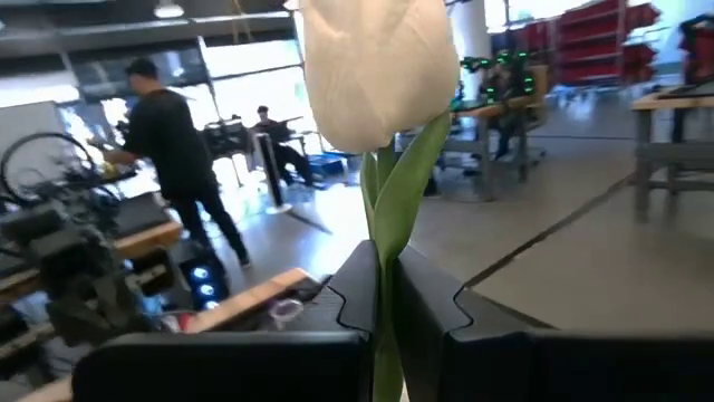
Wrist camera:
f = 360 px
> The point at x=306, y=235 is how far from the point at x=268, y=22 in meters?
around 3.03 m
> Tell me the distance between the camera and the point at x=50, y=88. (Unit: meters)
around 3.90 m
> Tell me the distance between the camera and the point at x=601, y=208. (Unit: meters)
around 2.80 m
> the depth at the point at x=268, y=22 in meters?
around 4.70 m
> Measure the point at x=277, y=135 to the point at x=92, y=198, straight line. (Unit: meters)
around 3.79 m
